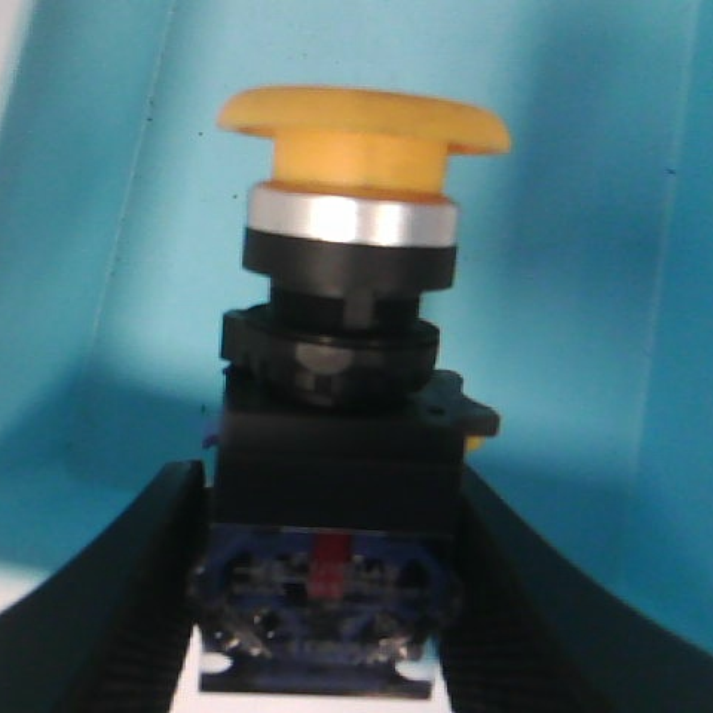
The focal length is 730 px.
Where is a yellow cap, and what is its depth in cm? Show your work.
Position in the image: (343, 140)
Opposite edges: (244, 132), (505, 151)
Size in pixels = √((505 − 244)² + (151 − 132)²) = 262 px
Real size ≈ 3.5 cm
Distance from the camera = focal length × real size ÷ size in pixels = 730 × 3.5 ÷ 262 = 9.8 cm
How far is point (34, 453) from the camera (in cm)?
25.8
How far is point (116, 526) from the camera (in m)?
0.091
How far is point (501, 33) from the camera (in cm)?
30.8
